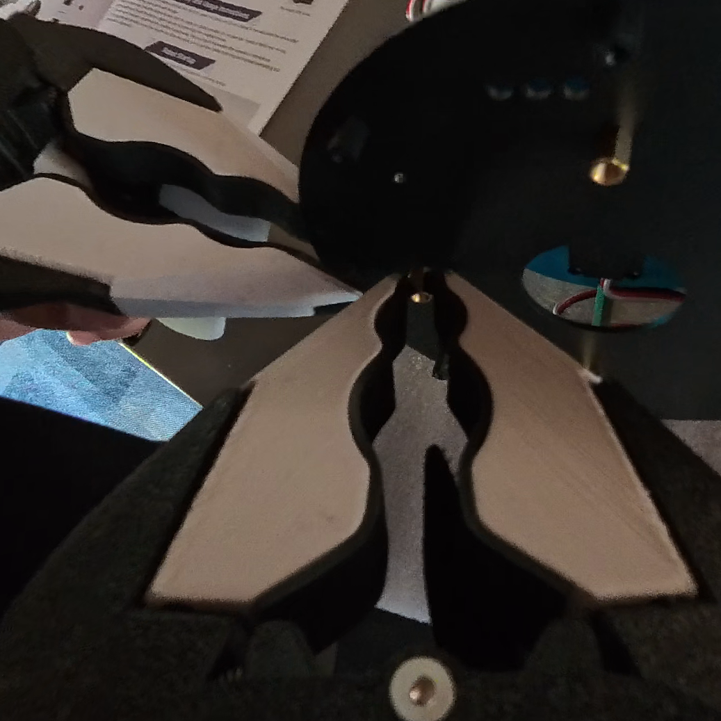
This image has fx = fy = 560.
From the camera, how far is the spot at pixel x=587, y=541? around 2.6 inches
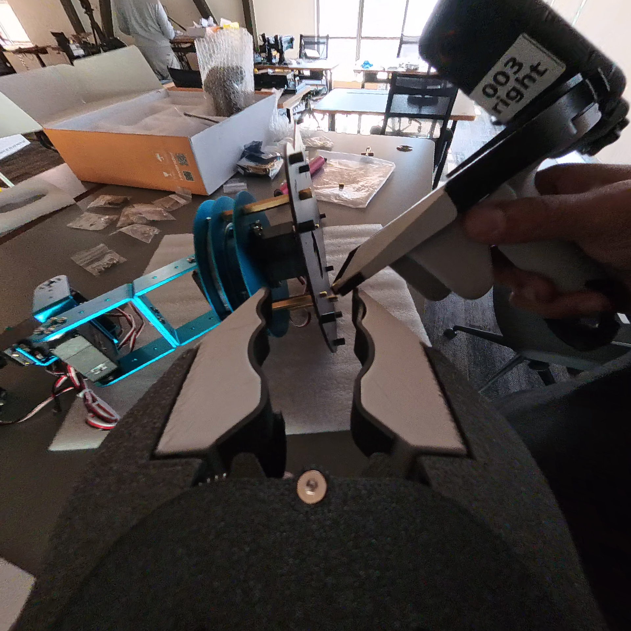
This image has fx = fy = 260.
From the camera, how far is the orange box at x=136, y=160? around 17.3 inches
